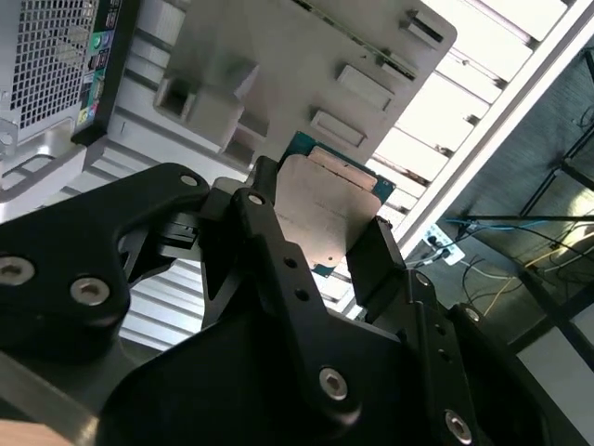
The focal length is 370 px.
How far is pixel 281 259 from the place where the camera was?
88 millimetres

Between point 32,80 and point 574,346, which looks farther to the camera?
point 574,346

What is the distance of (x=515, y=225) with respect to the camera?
1.272 metres

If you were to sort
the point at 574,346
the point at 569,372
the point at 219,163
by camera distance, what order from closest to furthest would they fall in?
the point at 219,163 → the point at 574,346 → the point at 569,372

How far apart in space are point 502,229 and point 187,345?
1521 mm

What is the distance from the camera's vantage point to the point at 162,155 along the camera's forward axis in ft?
1.299

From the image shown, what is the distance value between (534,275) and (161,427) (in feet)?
5.497

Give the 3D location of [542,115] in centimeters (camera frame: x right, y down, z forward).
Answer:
(79.8, -33.8, 117.4)

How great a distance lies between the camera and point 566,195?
4.243ft

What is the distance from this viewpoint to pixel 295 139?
136mm

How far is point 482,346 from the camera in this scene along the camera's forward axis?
10.3cm

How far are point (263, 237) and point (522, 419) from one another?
7.6 cm

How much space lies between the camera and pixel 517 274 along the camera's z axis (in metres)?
1.441

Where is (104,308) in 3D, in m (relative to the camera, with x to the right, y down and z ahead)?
(-0.032, 0.015, 0.061)

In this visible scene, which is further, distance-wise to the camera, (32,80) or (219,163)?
(219,163)

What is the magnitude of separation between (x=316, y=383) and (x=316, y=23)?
330 millimetres

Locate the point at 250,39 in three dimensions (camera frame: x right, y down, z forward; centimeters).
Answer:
(-4.1, -16.3, 33.0)

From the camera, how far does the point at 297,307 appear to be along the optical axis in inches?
2.99

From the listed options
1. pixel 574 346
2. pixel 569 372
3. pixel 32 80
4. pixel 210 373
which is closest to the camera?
pixel 210 373

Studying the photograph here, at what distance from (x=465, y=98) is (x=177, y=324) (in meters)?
0.467

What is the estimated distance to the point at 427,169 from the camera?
39.7 cm

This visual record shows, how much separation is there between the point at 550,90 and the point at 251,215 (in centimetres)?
137.3

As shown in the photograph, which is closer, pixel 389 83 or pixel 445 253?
pixel 389 83
